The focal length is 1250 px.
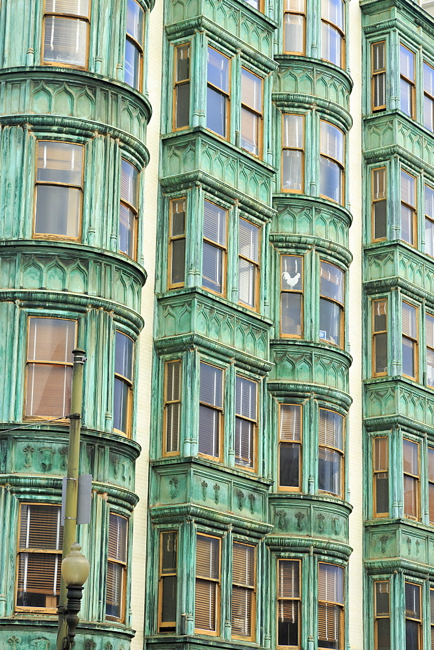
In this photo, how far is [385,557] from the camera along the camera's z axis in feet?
112

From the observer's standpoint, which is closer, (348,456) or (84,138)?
(84,138)

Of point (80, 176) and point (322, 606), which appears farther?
point (322, 606)

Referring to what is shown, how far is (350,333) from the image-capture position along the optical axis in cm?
3531

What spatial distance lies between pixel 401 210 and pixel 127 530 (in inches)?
623

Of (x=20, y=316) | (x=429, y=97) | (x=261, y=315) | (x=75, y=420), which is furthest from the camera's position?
(x=429, y=97)

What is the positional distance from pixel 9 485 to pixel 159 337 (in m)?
6.30

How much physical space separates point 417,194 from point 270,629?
14.7 meters

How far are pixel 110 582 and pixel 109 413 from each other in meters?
3.29

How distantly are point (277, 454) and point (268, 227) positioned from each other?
568 cm

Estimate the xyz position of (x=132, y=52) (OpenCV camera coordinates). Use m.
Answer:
(-1.88, -6.06, 27.77)

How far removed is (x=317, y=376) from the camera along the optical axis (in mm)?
31953

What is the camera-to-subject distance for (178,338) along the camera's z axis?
28.0m

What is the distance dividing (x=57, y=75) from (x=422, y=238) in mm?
15411

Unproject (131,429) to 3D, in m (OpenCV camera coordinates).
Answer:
(-1.78, 2.18, 25.92)

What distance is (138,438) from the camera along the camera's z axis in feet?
89.9

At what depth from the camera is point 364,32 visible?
126ft

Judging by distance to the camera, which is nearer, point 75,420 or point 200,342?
point 75,420

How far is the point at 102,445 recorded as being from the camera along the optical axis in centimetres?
2450

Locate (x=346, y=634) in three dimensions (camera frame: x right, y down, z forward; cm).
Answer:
(326, 778, 3136)

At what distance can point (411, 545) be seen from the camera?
34.2 m

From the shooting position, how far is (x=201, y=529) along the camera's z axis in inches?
1068

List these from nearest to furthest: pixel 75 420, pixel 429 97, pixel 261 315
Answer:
pixel 75 420 < pixel 261 315 < pixel 429 97
